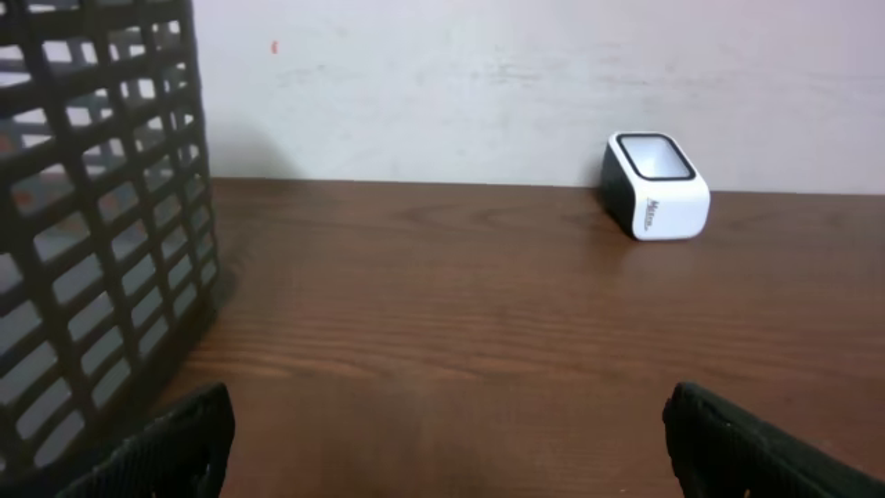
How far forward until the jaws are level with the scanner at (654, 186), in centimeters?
37.8 centimeters.
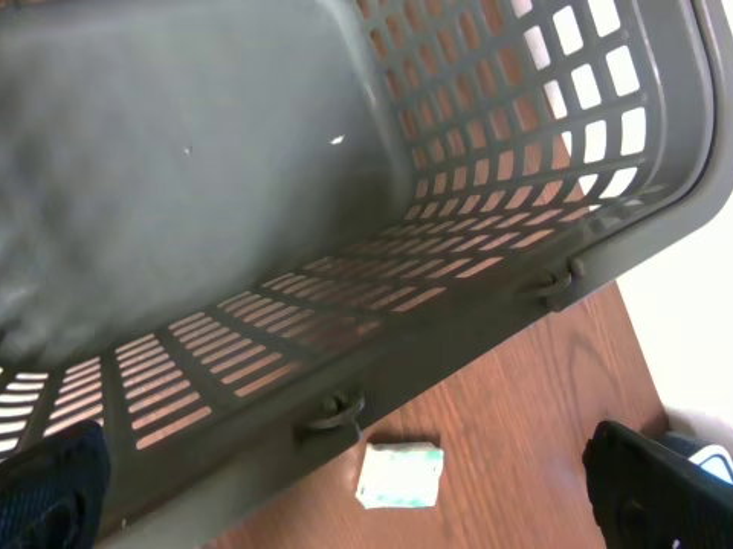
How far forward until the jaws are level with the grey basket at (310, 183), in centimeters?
34.4 centimeters.
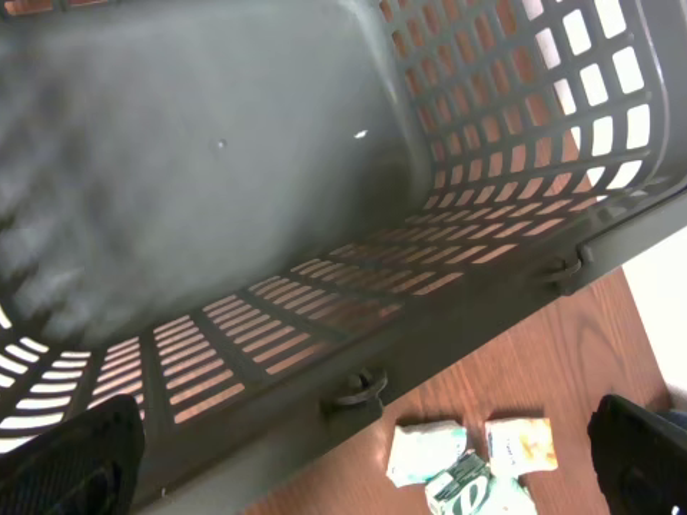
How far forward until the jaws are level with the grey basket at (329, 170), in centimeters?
33.4 centimeters.
